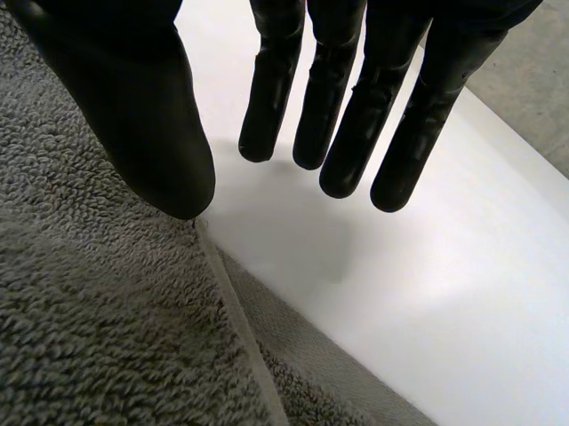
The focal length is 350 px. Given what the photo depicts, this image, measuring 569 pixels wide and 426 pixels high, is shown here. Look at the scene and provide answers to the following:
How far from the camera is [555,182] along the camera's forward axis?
46.9cm

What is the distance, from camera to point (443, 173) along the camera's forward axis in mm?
383

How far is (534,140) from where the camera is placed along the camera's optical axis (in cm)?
51.6

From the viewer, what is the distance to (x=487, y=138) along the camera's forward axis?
48.7cm

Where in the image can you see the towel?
(89, 311)

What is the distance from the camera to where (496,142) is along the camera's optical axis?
0.485 m

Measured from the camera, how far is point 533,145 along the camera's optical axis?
0.517 m

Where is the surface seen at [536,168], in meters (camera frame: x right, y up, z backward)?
(0.349, 0.057, -0.474)

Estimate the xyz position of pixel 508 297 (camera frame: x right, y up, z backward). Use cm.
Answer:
(19.0, -7.4, -29.1)

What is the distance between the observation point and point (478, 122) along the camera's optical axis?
509mm

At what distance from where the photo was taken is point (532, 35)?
20.15 inches
